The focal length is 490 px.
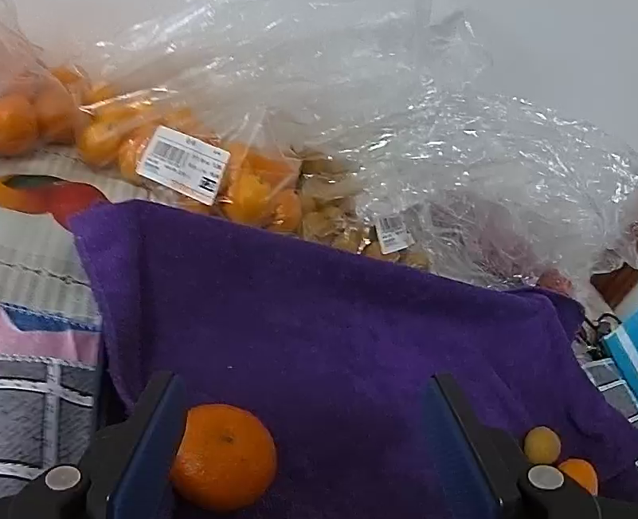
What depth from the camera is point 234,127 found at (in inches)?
12.21

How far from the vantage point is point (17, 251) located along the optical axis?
217 millimetres

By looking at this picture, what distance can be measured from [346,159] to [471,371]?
0.577 feet

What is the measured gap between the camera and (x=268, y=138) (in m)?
0.33

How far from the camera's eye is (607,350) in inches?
16.83

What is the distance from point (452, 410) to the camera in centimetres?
9.5

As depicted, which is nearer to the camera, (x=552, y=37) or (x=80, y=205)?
(x=80, y=205)

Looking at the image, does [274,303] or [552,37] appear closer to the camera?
[274,303]

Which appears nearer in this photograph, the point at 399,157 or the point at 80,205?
the point at 80,205

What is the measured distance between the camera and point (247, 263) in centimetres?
26.2

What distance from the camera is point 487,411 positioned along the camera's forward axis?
0.29m

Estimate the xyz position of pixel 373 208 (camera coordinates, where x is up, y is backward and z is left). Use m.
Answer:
(0.035, -0.339, -0.038)

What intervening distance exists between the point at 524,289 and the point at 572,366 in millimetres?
85

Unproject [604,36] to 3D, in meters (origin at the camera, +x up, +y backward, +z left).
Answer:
(0.240, -0.426, -0.312)

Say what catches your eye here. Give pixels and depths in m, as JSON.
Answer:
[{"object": "round orange mandarin", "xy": [223, 457], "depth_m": 0.159}]

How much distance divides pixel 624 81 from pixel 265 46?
0.44m

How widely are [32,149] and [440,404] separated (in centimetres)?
30.2

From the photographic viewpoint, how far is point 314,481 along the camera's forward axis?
19.9cm
